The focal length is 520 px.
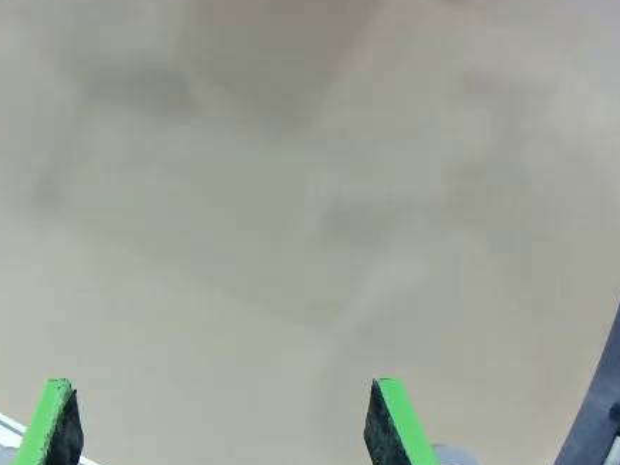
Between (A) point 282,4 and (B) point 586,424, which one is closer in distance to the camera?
(A) point 282,4

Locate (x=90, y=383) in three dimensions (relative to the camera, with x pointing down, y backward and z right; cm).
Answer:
(11.7, -36.5, -17.0)

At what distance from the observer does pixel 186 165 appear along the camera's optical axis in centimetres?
37.7

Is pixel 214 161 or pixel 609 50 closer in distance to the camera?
pixel 214 161

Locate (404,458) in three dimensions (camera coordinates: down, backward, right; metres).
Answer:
(0.051, -0.110, 0.023)

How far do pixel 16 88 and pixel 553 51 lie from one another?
458mm

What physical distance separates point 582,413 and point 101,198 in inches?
54.53

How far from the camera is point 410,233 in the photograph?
38.7 centimetres

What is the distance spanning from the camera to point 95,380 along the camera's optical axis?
366 millimetres

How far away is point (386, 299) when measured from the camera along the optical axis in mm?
384

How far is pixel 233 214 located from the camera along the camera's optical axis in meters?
0.38

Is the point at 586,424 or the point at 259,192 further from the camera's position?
the point at 586,424

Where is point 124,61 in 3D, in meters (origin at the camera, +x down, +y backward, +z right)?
(-0.136, -0.373, -0.143)

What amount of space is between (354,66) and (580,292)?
264 millimetres

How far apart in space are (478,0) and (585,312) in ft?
0.92

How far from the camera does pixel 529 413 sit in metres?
0.39

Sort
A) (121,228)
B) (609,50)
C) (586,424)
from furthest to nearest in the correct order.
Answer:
1. (586,424)
2. (609,50)
3. (121,228)

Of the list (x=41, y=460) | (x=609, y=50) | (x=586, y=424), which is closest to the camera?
(x=41, y=460)

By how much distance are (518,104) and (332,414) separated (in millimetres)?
292

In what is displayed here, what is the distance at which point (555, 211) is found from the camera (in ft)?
1.30

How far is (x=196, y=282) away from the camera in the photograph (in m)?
0.37

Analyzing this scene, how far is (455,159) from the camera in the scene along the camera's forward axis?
392 mm

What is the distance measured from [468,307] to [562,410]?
0.438 feet
